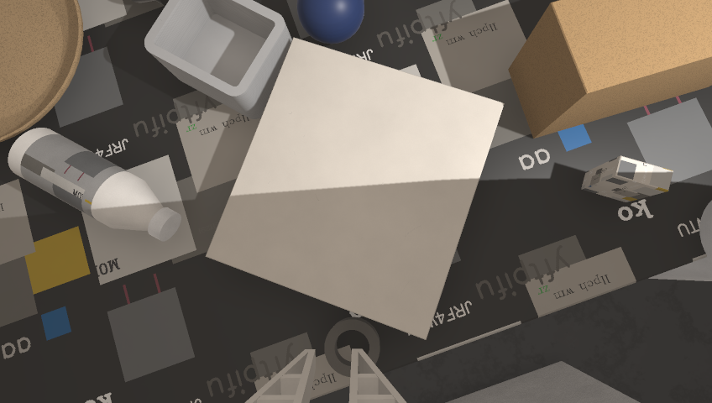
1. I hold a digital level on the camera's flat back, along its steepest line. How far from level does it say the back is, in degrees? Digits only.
9
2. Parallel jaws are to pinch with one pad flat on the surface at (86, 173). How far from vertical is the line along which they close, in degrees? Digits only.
22
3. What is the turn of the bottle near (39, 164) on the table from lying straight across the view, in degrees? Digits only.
28
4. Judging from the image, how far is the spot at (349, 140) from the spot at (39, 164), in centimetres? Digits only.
28.9
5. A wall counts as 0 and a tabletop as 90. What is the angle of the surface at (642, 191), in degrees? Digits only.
0
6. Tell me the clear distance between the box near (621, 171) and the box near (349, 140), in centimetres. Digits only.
10.1
